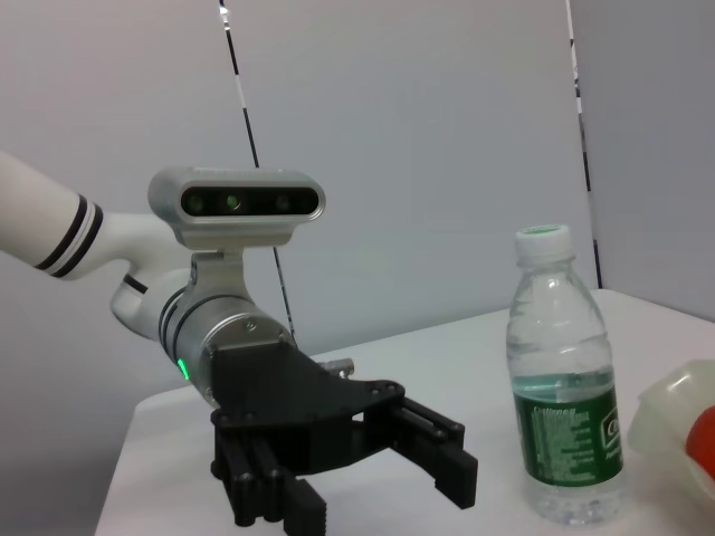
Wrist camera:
Is the bottle nearer than 90 cm to the camera or not? Yes
